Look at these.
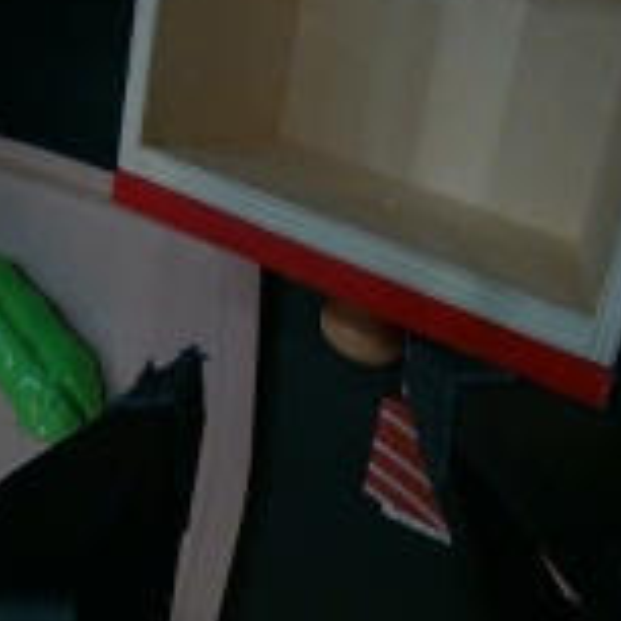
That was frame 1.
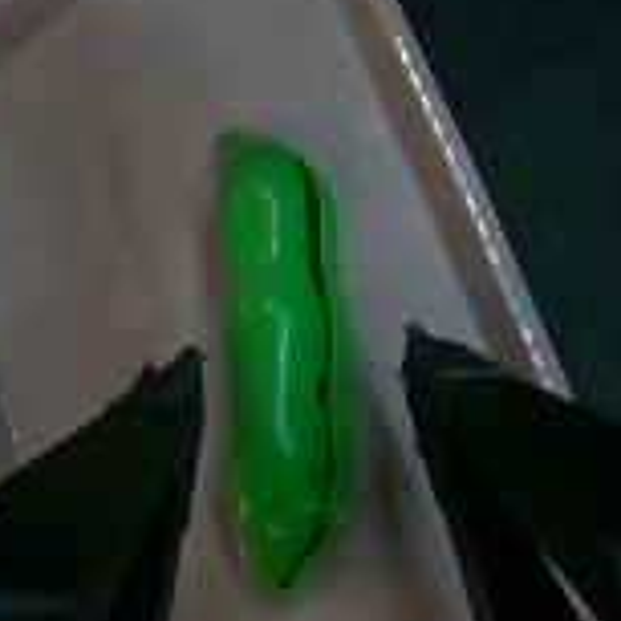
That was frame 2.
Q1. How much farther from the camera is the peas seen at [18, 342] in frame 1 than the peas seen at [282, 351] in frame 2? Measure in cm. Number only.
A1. 9.7

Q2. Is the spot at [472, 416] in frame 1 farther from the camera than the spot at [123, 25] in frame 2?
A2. No.

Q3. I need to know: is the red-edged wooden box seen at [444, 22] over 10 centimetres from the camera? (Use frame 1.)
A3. Yes.

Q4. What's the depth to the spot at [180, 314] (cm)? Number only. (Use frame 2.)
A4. 19.0

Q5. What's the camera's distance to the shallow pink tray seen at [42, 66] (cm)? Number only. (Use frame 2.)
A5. 20.7

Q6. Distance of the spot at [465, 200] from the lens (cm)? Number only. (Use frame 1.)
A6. 20.4

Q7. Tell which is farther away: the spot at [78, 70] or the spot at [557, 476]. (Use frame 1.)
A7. spot at [78, 70]

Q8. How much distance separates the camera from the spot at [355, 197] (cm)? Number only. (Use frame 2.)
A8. 19.3

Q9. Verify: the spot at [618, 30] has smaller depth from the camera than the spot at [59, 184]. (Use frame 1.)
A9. Yes.

